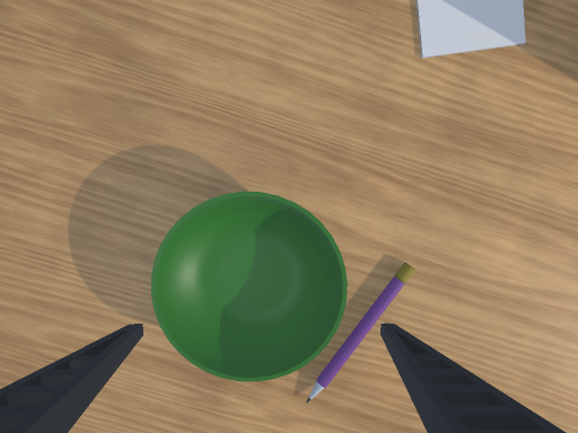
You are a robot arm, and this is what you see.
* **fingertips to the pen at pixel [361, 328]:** 0.168 meters.
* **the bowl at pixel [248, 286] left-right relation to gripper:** Left.
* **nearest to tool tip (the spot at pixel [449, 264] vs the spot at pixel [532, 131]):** The spot at pixel [449, 264].
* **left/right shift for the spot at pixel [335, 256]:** Right: 0.040 meters.
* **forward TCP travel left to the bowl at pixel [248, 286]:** 0.146 meters.
